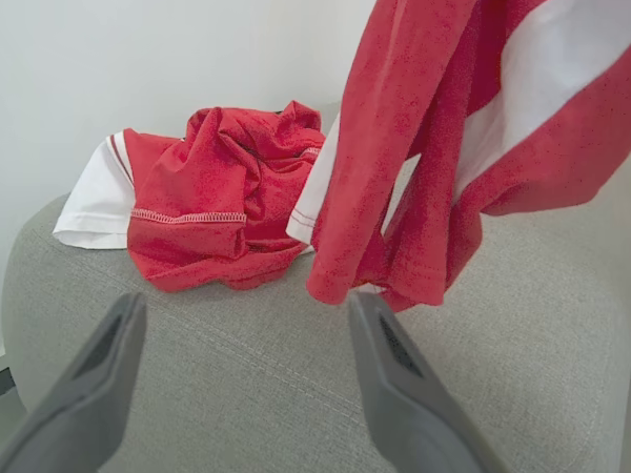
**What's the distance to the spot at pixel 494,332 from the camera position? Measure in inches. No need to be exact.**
~16in.

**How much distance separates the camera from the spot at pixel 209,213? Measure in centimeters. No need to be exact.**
~38cm.

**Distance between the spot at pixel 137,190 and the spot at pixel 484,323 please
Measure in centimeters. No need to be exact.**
~30cm.

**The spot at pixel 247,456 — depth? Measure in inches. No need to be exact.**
~14in.

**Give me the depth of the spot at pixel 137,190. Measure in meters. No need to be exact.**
~0.42m.

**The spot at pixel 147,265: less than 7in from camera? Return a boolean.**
False

